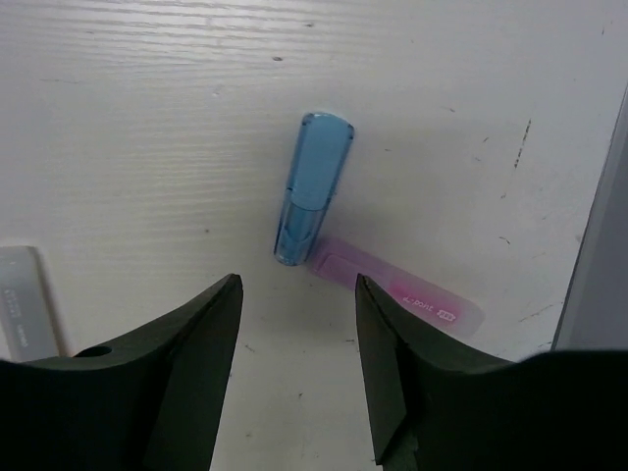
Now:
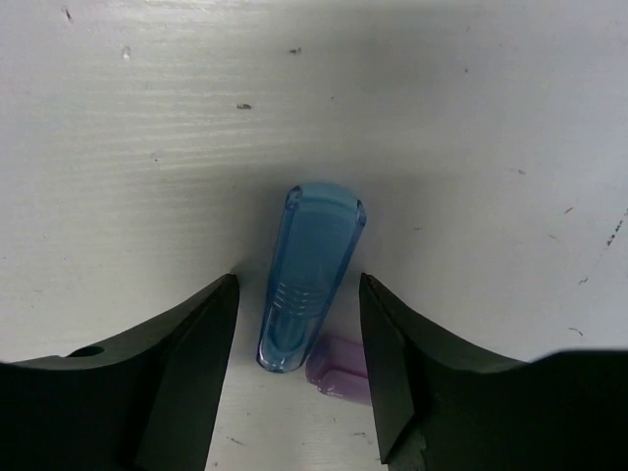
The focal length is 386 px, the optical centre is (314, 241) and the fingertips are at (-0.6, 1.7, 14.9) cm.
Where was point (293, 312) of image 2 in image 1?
[304, 207]
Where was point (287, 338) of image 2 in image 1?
[299, 228]
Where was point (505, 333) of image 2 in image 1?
[452, 239]
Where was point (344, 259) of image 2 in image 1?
[340, 162]
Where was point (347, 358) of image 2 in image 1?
[342, 250]
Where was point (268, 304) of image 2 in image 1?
[286, 203]
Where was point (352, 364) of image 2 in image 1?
[345, 254]
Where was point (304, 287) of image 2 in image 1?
[312, 186]
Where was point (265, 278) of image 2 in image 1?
[282, 188]
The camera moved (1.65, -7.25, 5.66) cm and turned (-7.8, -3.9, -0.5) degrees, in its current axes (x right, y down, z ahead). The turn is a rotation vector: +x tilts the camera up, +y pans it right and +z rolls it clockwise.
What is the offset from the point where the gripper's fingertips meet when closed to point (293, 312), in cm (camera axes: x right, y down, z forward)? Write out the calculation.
Match in image 1: (304, 207)
Lens distortion: small
With the camera's turn undone = (304, 207) rotated by (7.8, 3.9, 0.5) degrees = (331, 153)
Disparity in y = 153 - 312 = -159 px
Pixels from centre = 153 - 241 = -88 px
Depth = (focal length × move down - pixels from centre × move ahead) / disparity = (386 × (-7.25) - (-88) × 5.66) / (-159) = (-2798.5 - (-498.08)) / (-159) = -2300.42 / (-159) = 14.5 cm
Right of the camera = (x - centre x) × depth / focal length = (293 - 314) × 14.5 / 386 = -0.8 cm
Down from the camera = (y - centre y) × depth / focal length = (312 - 241) × 14.5 / 386 = 2.7 cm
From the fingertips = (right, down, depth) - fingertips = (-0.8, 2.7, 14.5) - (-0.6, 1.7, 14.9) = (-0.2, 1.0, -0.4) cm
Between the fingers? yes
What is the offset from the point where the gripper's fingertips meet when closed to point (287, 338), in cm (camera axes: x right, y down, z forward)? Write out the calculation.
Match in image 1: (299, 228)
Lens distortion: small
With the camera's turn undone = (299, 228) rotated by (7.8, 3.9, 0.5) degrees = (326, 175)
Disparity in y = 175 - 338 = -163 px
Pixels from centre = 175 - 241 = -66 px
Depth = (focal length × move down - pixels from centre × move ahead) / disparity = (386 × (-7.25) - (-66) × 5.66) / (-163) = (-2798.5 - (-373.56)) / (-163) = -2424.94 / (-163) = 14.9 cm
Right of the camera = (x - centre x) × depth / focal length = (287 - 314) × 14.9 / 386 = -1.0 cm
Down from the camera = (y - centre y) × depth / focal length = (338 - 241) × 14.9 / 386 = 3.7 cm
From the fingertips = (right, down, depth) - fingertips = (-1.0, 3.7, 14.9) - (-0.6, 1.7, 14.9) = (-0.4, 2.0, 0.0) cm
Between the fingers? maybe
